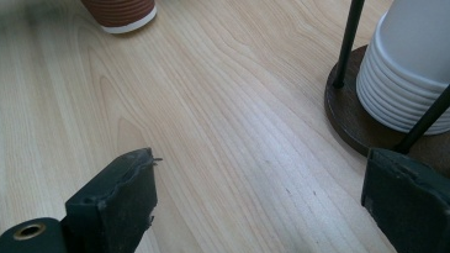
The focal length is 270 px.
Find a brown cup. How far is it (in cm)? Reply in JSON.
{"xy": [121, 15], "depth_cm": 25.2}
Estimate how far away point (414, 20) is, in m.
0.128
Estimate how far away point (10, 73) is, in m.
0.273
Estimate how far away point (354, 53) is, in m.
0.214
